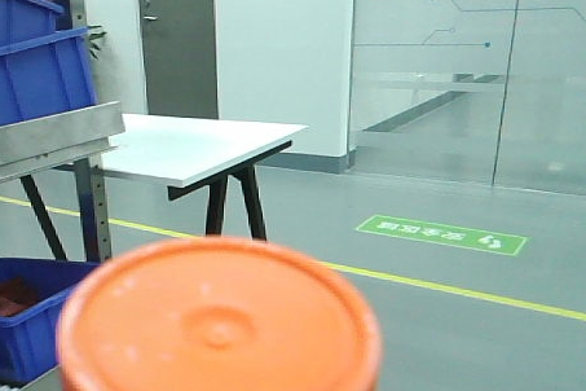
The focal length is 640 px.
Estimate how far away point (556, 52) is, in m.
2.998
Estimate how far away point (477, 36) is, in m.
3.168
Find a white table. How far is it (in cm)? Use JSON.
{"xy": [192, 143], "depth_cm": 186.3}
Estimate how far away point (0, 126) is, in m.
1.242
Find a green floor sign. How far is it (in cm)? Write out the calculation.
Location: (443, 236)
Endpoints: (362, 222), (522, 247)
Size in pixels = √((522 − 362)² + (247 − 222)²) = 162 px
Real size ≈ 69.4 cm
Depth = focal length × real size ÷ size in pixels = 640 × 69.4 ÷ 162 = 274.2 cm
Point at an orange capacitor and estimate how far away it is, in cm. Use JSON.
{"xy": [223, 378], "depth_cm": 7.9}
